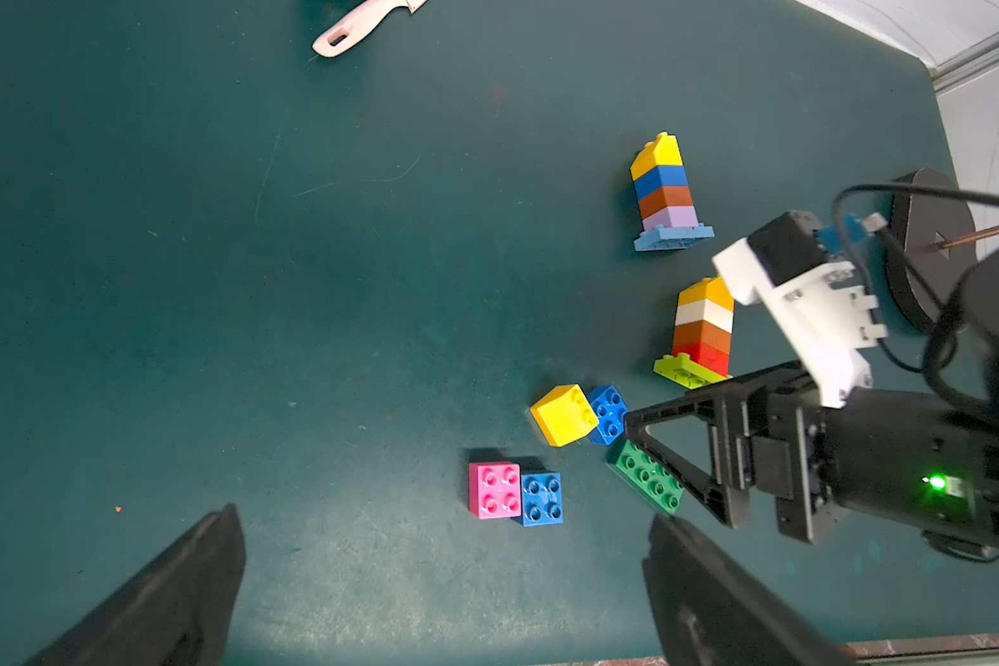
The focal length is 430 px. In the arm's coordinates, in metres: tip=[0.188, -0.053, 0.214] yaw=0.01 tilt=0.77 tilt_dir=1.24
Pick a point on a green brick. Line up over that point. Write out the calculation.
Green brick: at (632, 463)
Going straight down, the gripper lands at: (353, 459)
Error right in the image: about 0.209 m
Error up in the image: about -0.009 m
Image right, in the arm's axes = (cos(yaw), sin(yaw)) = (cos(0.01), sin(0.01)) = (1.000, 0.010)
Image up, in the arm's axes = (-sin(yaw), cos(yaw)) = (-0.010, 1.000)
Move = error right * image right + error up * image up = 0.209 * (1.000, 0.010) + (-0.009) * (-0.010, 1.000) = (0.209, -0.007) m
Goal = tip + move = (0.188, -0.053) + (0.209, -0.007) = (0.397, -0.060) m
Length of the move = sqrt(0.209^2 + (-0.007)^2) = 0.209 m
Lined up to begin with (within 0.02 m)? 0.209 >= 0.02, so no
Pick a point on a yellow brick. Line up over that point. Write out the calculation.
Yellow brick: at (564, 415)
Going straight down, the gripper lands at: (353, 459)
Error right in the image: about 0.147 m
Error up in the image: about 0.026 m
Image right, in the arm's axes = (cos(yaw), sin(yaw)) = (cos(0.01), sin(0.01)) = (1.000, 0.010)
Image up, in the arm's axes = (-sin(yaw), cos(yaw)) = (-0.010, 1.000)
Move = error right * image right + error up * image up = 0.147 * (1.000, 0.010) + 0.026 * (-0.010, 1.000) = (0.147, 0.027) m
Goal = tip + move = (0.188, -0.053) + (0.147, 0.027) = (0.335, -0.026) m
Length of the move = sqrt(0.147^2 + 0.027^2) = 0.149 m
Lined up to begin with (within 0.02 m)? 0.149 >= 0.02, so no
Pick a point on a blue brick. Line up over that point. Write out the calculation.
Blue brick: at (539, 484)
Going straight down, the gripper lands at: (353, 459)
Error right in the image: about 0.130 m
Error up in the image: about -0.019 m
Image right, in the arm's axes = (cos(yaw), sin(yaw)) = (cos(0.01), sin(0.01)) = (1.000, 0.010)
Image up, in the arm's axes = (-sin(yaw), cos(yaw)) = (-0.010, 1.000)
Move = error right * image right + error up * image up = 0.130 * (1.000, 0.010) + (-0.019) * (-0.010, 1.000) = (0.130, -0.018) m
Goal = tip + move = (0.188, -0.053) + (0.130, -0.018) = (0.318, -0.071) m
Length of the move = sqrt(0.130^2 + (-0.018)^2) = 0.131 m
Lined up to begin with (within 0.02 m)? 0.131 >= 0.02, so no
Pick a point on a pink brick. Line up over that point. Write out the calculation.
Pink brick: at (492, 477)
Going straight down, the gripper lands at: (353, 459)
Error right in the image: about 0.094 m
Error up in the image: about -0.013 m
Image right, in the arm's axes = (cos(yaw), sin(yaw)) = (cos(0.01), sin(0.01)) = (1.000, 0.010)
Image up, in the arm's axes = (-sin(yaw), cos(yaw)) = (-0.010, 1.000)
Move = error right * image right + error up * image up = 0.094 * (1.000, 0.010) + (-0.013) * (-0.010, 1.000) = (0.094, -0.012) m
Goal = tip + move = (0.188, -0.053) + (0.094, -0.012) = (0.282, -0.065) m
Length of the move = sqrt(0.094^2 + (-0.012)^2) = 0.095 m
Lined up to begin with (within 0.02 m)? 0.095 >= 0.02, so no
